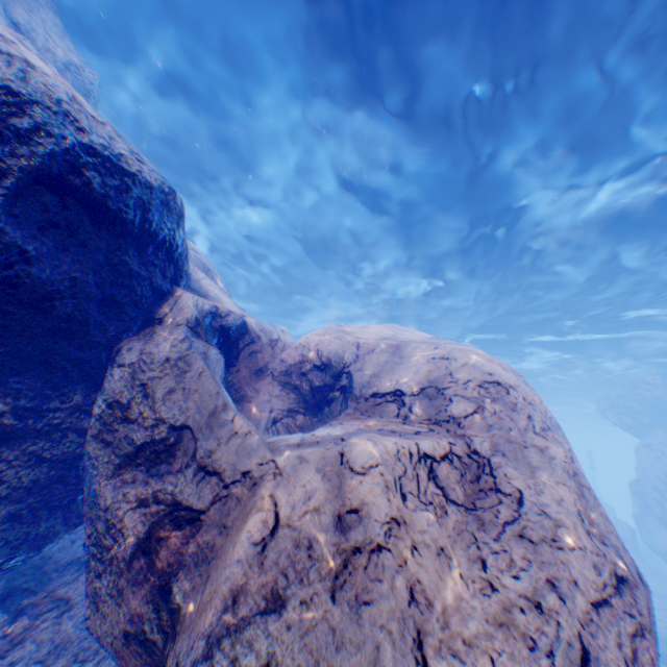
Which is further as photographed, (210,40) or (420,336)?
(210,40)

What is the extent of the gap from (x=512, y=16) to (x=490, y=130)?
2.58m

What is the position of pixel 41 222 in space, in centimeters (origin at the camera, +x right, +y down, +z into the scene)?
(-284, -108, 324)

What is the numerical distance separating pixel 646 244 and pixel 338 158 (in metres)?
11.6

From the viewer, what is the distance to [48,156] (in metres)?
3.09

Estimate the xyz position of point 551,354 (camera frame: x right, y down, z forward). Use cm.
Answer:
(1556, 152, 2377)

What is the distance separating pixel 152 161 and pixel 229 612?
14046mm

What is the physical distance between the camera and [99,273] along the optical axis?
3.84 metres

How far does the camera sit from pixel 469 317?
20156 millimetres

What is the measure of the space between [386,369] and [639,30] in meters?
8.58

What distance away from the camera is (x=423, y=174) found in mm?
10828

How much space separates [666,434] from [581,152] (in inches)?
882

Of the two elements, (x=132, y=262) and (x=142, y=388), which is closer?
(x=142, y=388)

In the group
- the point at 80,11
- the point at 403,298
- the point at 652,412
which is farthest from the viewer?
the point at 652,412

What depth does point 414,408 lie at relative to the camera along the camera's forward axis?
4730 mm

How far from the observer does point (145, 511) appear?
336cm

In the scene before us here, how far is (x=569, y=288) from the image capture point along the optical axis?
51.2 ft

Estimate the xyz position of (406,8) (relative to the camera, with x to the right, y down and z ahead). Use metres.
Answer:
(1.53, -6.77, 6.95)

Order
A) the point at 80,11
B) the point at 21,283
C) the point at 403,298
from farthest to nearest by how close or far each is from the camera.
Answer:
the point at 403,298 > the point at 80,11 > the point at 21,283

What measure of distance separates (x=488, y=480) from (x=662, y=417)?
28998 millimetres

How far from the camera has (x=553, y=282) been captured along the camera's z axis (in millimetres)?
15406

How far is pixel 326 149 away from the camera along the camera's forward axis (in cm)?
1051

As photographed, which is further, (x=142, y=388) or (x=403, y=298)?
(x=403, y=298)
